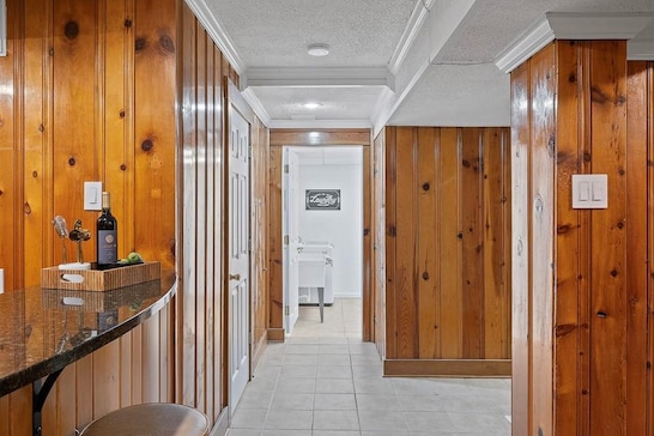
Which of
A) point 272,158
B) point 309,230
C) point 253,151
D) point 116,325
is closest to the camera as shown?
point 116,325

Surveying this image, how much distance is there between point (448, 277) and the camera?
4.12 meters

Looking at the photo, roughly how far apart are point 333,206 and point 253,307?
4.25 m

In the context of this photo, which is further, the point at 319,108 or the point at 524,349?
the point at 319,108

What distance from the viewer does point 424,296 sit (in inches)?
162

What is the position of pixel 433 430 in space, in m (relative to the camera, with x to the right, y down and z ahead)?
(0.66, 1.32, 3.05)

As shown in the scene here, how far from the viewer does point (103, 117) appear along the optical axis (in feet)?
6.62

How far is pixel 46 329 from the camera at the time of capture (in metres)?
0.98

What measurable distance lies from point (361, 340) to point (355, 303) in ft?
7.69

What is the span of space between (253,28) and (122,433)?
206 cm

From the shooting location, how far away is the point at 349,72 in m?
3.37

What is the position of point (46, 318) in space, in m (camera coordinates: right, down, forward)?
(-0.64, 0.23, 1.09)

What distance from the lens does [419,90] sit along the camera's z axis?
9.23ft

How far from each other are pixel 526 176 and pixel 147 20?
1711 mm

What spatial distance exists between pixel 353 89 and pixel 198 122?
152 centimetres

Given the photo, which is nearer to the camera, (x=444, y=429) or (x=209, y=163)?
(x=209, y=163)

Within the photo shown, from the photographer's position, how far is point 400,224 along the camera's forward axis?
13.5ft

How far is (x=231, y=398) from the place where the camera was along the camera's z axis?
3224 mm

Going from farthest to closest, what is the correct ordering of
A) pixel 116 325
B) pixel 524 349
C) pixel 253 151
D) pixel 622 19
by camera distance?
1. pixel 253 151
2. pixel 524 349
3. pixel 622 19
4. pixel 116 325

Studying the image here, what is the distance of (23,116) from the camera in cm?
204

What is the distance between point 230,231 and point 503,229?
90.1 inches

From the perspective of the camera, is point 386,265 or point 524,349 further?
point 386,265

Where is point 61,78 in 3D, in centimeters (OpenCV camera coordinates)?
(-111, -59, 202)
